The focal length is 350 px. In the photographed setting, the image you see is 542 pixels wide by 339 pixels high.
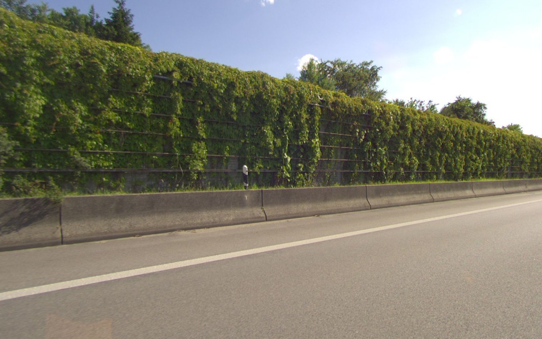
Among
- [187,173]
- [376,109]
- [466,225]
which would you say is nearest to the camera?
[466,225]

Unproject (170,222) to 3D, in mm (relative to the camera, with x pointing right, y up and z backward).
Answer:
(-2349, -1179, -8315)

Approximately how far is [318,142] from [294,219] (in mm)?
4288

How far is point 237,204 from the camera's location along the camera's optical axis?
31.6ft

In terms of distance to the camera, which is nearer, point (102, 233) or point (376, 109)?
point (102, 233)

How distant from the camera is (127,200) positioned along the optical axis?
310 inches

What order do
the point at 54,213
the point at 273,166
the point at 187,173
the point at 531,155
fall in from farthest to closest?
the point at 531,155
the point at 273,166
the point at 187,173
the point at 54,213

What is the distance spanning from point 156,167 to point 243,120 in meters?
3.12

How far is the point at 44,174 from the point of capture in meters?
8.41

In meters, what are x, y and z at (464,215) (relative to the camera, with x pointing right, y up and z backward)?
(6.33, -1.44, -11.42)

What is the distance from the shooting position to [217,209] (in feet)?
30.3

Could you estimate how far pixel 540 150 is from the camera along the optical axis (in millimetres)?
32867

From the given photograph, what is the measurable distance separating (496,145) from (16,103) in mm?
28407

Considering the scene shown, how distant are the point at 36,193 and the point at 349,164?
11.5 m

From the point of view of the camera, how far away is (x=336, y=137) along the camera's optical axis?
14869 mm

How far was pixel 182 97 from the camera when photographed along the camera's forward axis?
1042 cm

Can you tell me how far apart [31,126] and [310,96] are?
8.76 metres

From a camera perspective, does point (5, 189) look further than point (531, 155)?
No

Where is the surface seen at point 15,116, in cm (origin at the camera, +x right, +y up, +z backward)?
(-557, 111, -788)

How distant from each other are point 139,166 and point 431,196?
12.8 m

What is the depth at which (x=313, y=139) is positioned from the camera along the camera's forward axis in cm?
1356

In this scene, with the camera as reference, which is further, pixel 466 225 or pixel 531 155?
pixel 531 155

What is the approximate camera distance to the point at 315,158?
1347 cm
